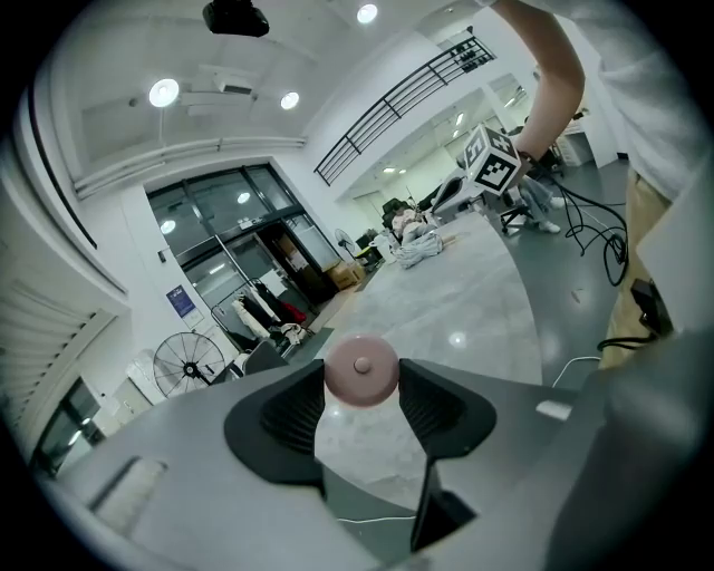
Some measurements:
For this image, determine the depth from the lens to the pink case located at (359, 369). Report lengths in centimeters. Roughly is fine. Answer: The range from the camera to the pink case located at (359, 369) is 9 cm.
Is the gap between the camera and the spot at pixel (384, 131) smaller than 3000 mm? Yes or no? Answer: no
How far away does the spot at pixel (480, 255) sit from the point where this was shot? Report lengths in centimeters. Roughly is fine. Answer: The spot at pixel (480, 255) lies at roughly 46 cm from the camera.
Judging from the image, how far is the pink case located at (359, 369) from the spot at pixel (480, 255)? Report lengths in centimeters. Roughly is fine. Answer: The distance from the pink case located at (359, 369) to the spot at pixel (480, 255) is 55 cm.
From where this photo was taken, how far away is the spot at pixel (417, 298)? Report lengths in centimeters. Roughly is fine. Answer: Measured from the camera, the spot at pixel (417, 298) is 52 cm away.
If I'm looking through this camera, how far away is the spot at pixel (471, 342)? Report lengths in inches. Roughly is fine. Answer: The distance between the lens and the spot at pixel (471, 342) is 11 in.
